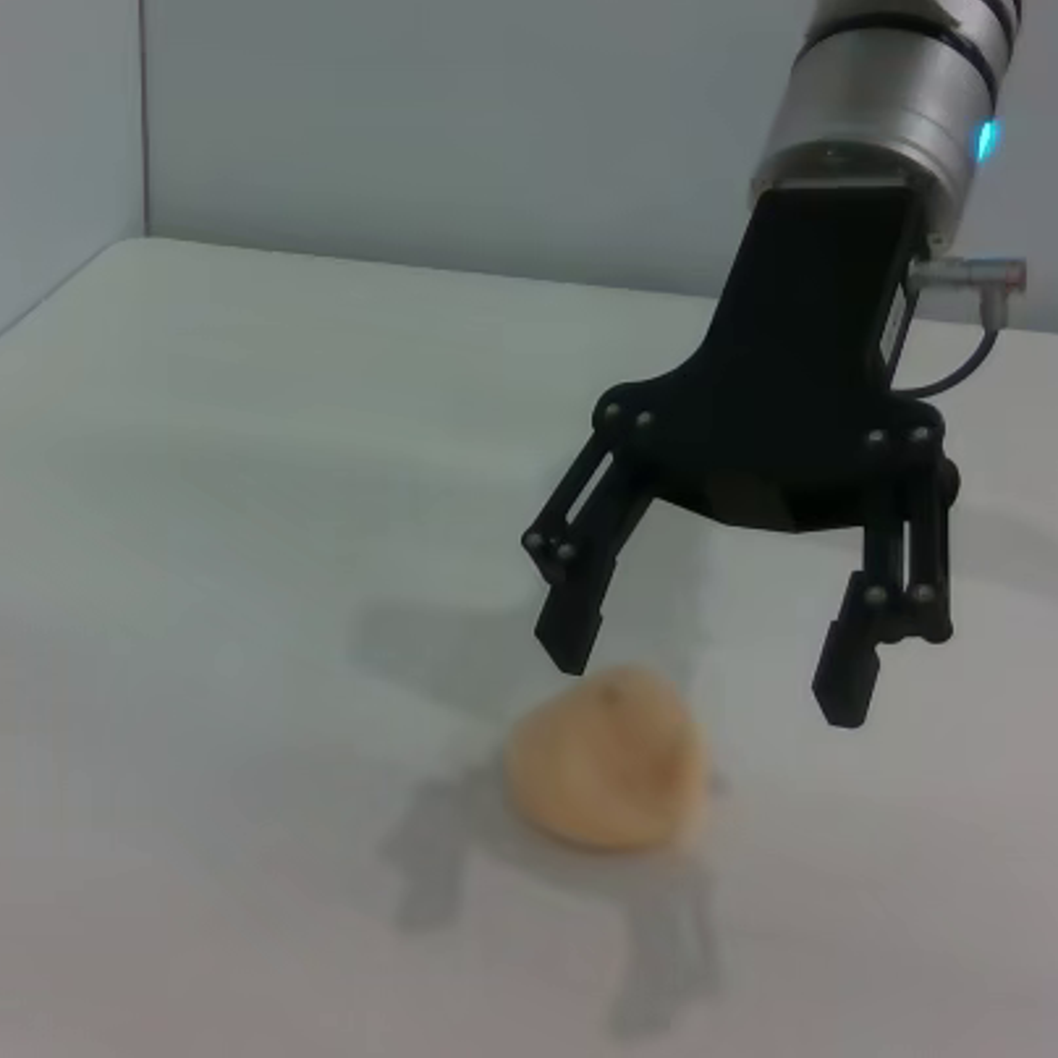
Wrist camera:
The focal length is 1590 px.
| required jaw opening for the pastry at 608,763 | 6.4 centimeters |
